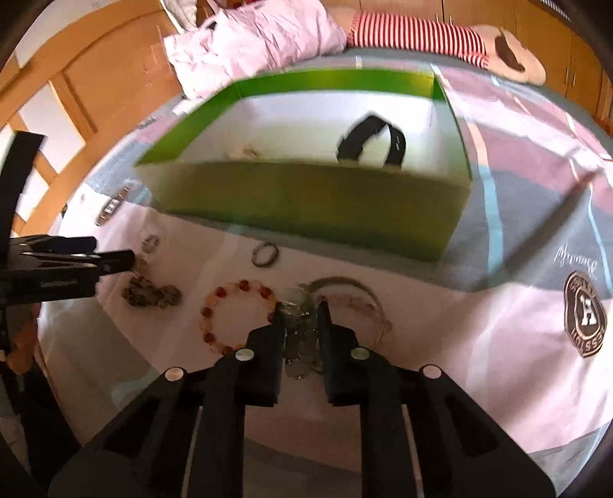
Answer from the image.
Report the depth value at the spot at pixel (x=394, y=167).
Options: 10.1 cm | 16.1 cm | 6.3 cm
Answer: 10.1 cm
What's the as-the-crow-flies distance from the spot at pixel (x=412, y=174) to the spot at pixel (x=213, y=230)?
Options: 16.9 cm | 10.5 cm
Answer: 16.9 cm
I'd like the distance from the camera to the spot at pixel (x=395, y=327).
Options: 12.9 cm | 21.0 cm | 7.9 cm
Answer: 12.9 cm
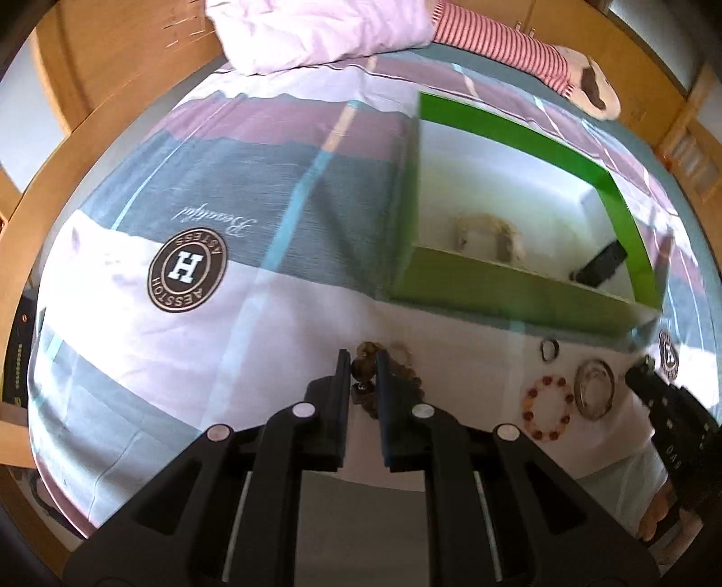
Report the depth value at the spot at pixel (x=161, y=105).
Options: 14.4 cm | 30.2 cm | 63.4 cm
Answer: 30.2 cm
What's the as-the-crow-flies distance from the spot at pixel (x=520, y=225) to the spot at pixel (x=161, y=105)?
Options: 56.5 cm | 33.9 cm
Answer: 56.5 cm
I'd like the distance from the camera to the spot at pixel (x=520, y=225).
Options: 25.4 cm | 239.1 cm | 113.3 cm | 53.7 cm
Answer: 25.4 cm
